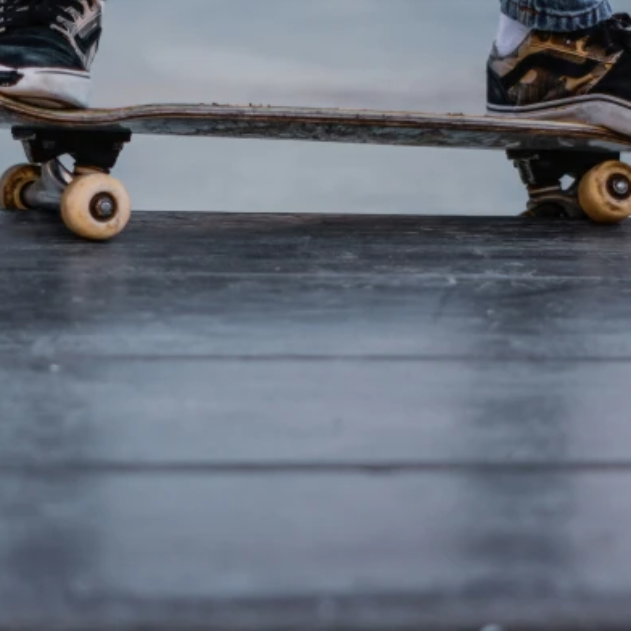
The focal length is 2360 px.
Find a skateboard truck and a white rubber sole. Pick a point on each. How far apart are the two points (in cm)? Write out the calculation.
Skateboard truck: pixel (68, 185), depth ≈ 189.7 cm
White rubber sole: pixel (31, 82), depth ≈ 189.9 cm
Difference in the image plane ≈ 8.8 cm
Depth difference = 189.9 − 189.7 = 0.2 cm
Straight-line distance = √(difference in the image plane² + depth difference²) = √(8.8² + 0.2²) = 8.8 cm
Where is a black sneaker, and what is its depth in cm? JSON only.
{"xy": [37, 42], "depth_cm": 191.7}
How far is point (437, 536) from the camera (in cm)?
130.5
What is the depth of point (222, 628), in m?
1.235
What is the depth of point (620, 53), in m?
2.041
